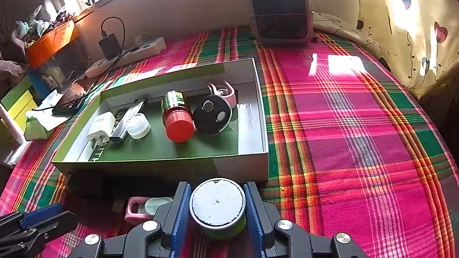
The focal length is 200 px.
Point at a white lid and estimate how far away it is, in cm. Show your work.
Location: (138, 126)
Edges: (127, 132), (148, 121)
Apparent span = √((148 - 127)² + (132 - 121)²) = 24 px
True span ≈ 2.7 cm
Depth = focal length · true span / apparent span = 200 · 2.7 / 24 = 22.5 cm
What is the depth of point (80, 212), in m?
0.166
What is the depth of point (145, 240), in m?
0.068
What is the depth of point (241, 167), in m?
0.139
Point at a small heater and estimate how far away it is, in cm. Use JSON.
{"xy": [282, 14], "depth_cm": 27.9}
